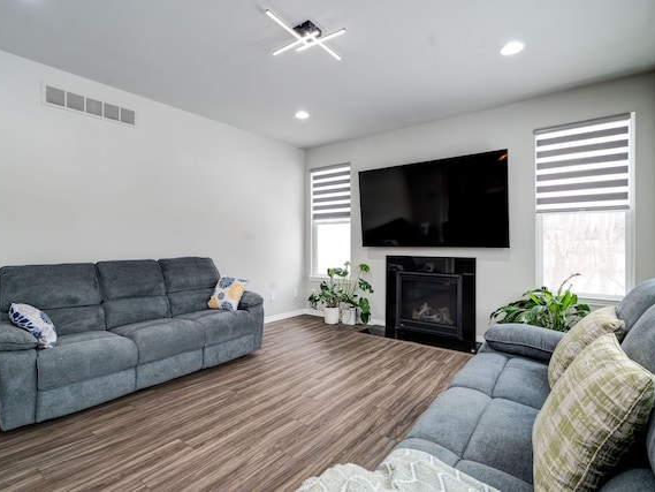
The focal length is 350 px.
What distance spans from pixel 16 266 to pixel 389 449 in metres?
3.15

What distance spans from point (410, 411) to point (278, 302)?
3.21m

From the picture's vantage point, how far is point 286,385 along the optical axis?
297 cm

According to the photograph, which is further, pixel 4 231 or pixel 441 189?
pixel 441 189

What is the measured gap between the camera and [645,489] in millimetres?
768

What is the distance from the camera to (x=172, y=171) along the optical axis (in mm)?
4026

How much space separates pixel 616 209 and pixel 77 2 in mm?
4802

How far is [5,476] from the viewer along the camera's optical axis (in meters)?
1.77

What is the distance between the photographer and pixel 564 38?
8.93 feet

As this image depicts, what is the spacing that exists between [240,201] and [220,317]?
1.98 m

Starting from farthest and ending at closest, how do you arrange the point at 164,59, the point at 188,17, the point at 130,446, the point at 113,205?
the point at 113,205
the point at 164,59
the point at 188,17
the point at 130,446

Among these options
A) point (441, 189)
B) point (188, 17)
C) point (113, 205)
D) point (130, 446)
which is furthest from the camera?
point (441, 189)

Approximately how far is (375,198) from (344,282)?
55.0 inches

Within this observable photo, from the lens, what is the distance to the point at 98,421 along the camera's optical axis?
2.35 metres

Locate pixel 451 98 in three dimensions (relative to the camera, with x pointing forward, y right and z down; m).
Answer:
(3.82, 1.36, -1.62)

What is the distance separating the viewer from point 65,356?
2.33 m

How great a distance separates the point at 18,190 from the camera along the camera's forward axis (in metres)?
2.94

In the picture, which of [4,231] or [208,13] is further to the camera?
[4,231]

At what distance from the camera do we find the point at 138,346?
2736 mm

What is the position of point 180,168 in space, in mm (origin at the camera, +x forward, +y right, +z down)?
(4110, -1773, -926)

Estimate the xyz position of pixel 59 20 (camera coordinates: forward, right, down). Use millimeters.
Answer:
(2463, -1948, -1638)

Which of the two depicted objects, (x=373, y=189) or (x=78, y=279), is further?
(x=373, y=189)

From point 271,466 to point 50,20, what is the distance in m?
3.37
